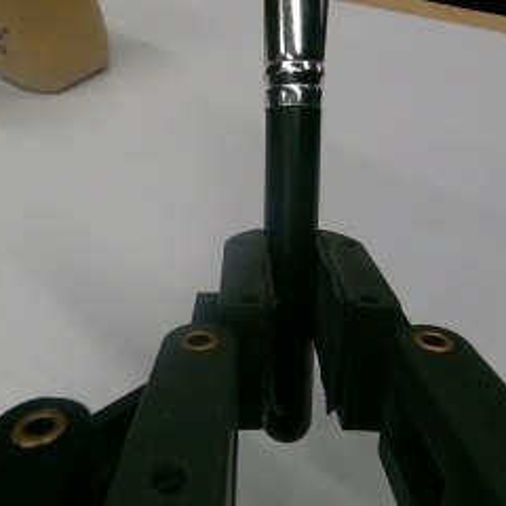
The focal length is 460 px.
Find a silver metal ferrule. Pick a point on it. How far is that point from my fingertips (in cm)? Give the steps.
Where the fingertips would meet: pixel (286, 279), depth ≈ 11.2 cm
Silver metal ferrule: pixel (302, 89), depth ≈ 8.1 cm
Forward = object depth - fingertip depth = 8.1 - 11.2 = -3.1 cm
Right of the fingertips ≈ 0.0 cm
Down from the fingertips ≈ -3.5 cm
Straight-line distance = √(forward² + right² + down²) = √((-3.1)² + 0.0² + (-3.5)²) = 4.7 cm
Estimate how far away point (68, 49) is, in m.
0.273
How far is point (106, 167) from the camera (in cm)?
23.1
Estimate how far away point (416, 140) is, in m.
0.241
